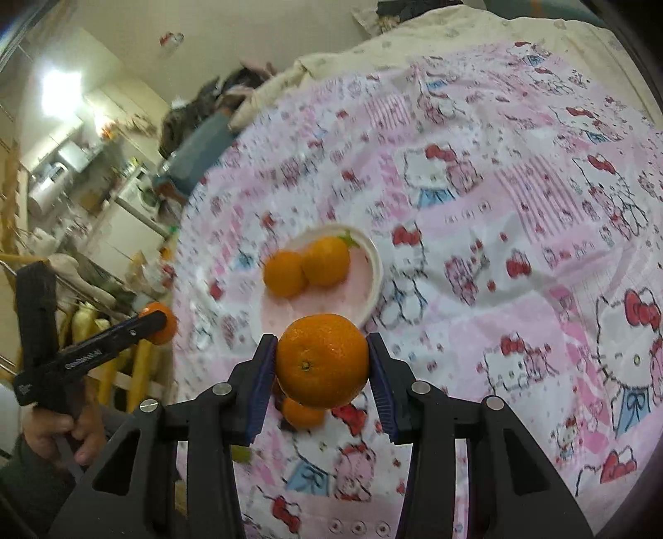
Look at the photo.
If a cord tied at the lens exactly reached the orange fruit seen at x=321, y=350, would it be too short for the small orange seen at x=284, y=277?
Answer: yes
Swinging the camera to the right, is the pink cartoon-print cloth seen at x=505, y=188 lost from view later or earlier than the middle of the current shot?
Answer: later
